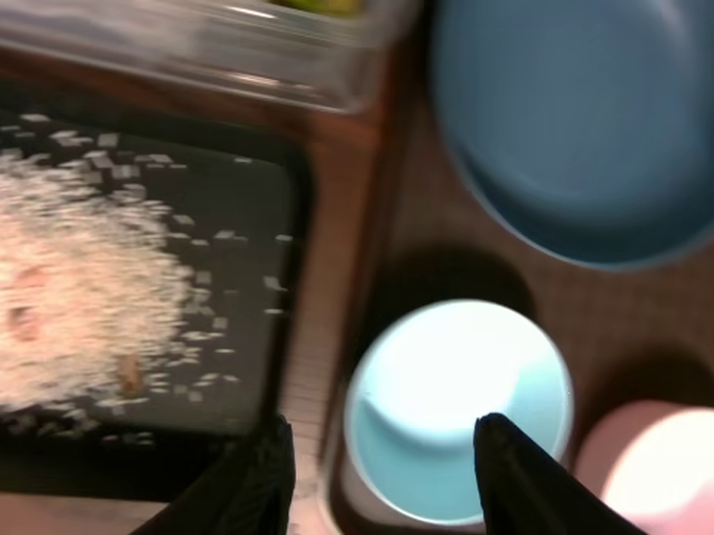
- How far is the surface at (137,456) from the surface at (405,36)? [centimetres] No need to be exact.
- I'd say 28 centimetres.
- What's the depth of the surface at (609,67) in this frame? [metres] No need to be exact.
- I'd say 0.29 metres.
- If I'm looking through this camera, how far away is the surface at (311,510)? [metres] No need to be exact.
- That's 0.29 metres.
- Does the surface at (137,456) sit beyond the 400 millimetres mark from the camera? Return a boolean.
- false
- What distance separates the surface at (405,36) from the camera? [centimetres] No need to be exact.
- Approximately 27 centimetres.
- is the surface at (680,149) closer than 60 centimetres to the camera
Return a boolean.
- true
